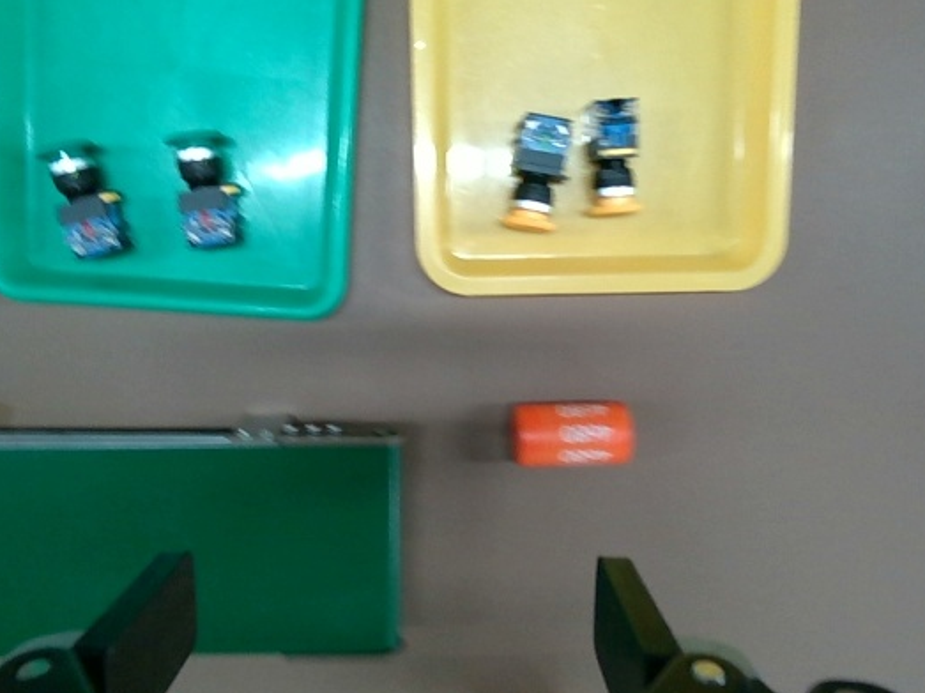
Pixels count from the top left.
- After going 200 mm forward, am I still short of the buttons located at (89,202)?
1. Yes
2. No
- 1. Yes
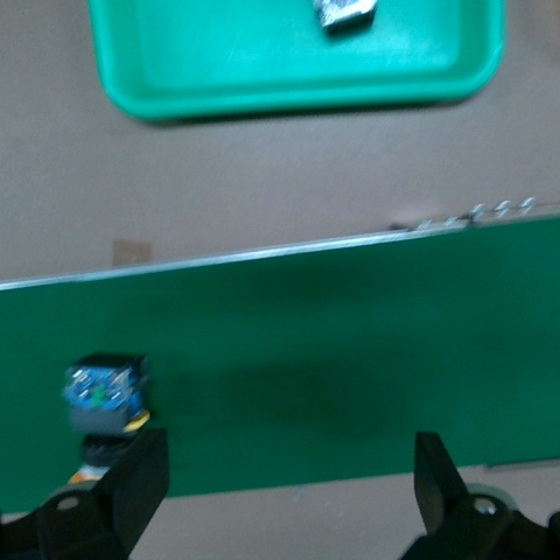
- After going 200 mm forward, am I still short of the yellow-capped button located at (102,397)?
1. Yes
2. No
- 2. No
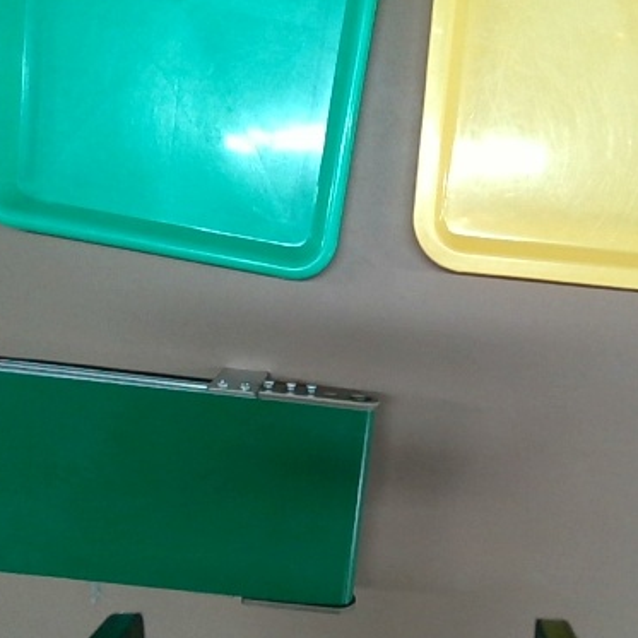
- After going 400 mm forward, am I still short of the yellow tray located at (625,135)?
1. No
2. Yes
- 1. No
